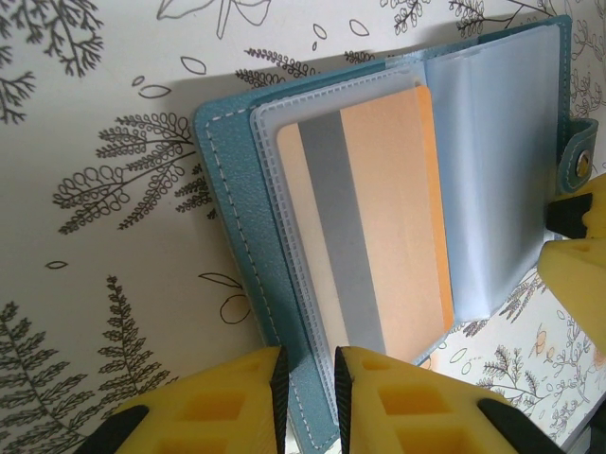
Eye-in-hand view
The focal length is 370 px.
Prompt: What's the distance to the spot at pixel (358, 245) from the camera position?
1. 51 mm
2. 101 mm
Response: 2.

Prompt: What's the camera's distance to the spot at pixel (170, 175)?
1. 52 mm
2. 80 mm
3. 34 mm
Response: 2.

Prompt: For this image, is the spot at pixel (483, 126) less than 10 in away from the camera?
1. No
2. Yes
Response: 2.

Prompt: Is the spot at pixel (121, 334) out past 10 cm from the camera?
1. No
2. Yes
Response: 1.

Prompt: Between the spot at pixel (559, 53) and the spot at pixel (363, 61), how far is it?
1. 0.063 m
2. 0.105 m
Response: 2.

